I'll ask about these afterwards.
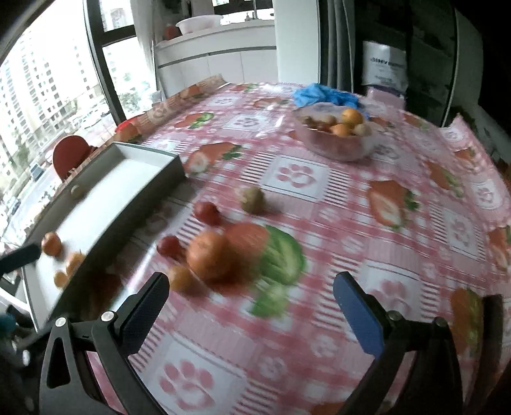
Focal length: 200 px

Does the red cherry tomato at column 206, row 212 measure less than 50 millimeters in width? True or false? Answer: true
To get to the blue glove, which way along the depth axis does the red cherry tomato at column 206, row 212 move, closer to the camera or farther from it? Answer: farther
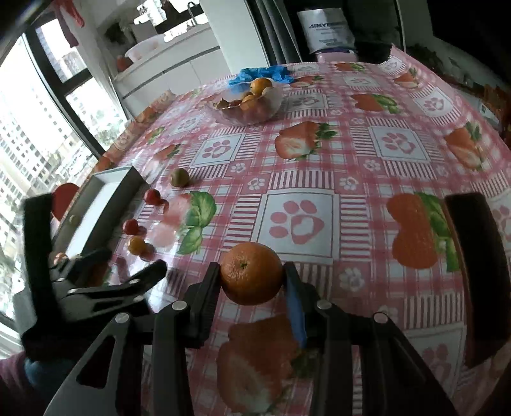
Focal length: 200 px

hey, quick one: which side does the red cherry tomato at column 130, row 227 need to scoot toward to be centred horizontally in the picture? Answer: right
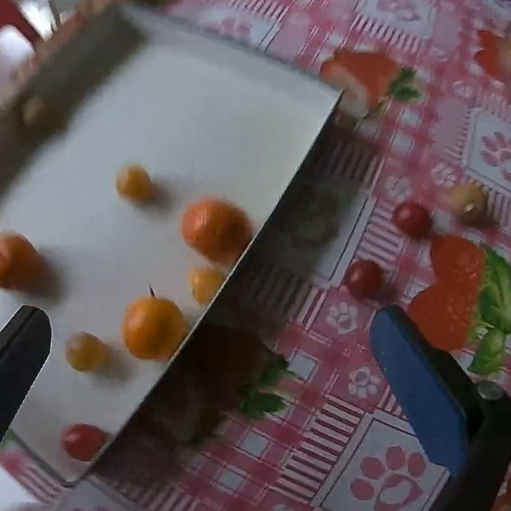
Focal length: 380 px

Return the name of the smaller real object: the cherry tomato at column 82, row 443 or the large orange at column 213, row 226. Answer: the cherry tomato
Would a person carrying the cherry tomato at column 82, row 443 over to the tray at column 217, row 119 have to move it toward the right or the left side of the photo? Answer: right
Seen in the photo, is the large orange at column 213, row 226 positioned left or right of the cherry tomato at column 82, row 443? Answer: right
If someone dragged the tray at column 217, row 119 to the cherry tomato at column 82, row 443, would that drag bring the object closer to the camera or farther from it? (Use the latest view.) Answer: closer
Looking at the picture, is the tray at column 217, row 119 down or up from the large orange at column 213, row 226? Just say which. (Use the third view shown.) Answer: up
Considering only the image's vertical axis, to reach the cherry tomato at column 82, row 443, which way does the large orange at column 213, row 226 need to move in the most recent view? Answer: down
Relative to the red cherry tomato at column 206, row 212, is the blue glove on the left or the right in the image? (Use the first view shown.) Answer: right
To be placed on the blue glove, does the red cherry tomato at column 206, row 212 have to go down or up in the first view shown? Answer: up
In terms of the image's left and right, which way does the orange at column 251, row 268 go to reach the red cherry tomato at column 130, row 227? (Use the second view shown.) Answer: left
